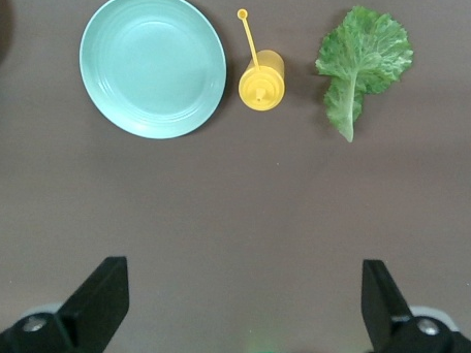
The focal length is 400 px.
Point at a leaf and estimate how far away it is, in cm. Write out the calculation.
Location: (366, 55)
Endpoints: (325, 104), (393, 18)
Size in pixels = √((393 - 325)² + (104 - 18)²) = 110 px
True size ≈ 14.2 cm
Distance = focal length · true size / size in pixels = 400 · 14.2 / 110 = 51.6 cm
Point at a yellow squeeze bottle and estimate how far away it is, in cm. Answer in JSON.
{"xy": [262, 81], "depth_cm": 40.5}
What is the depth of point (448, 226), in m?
0.61
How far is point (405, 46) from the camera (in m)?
0.53
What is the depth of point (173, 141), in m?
0.59
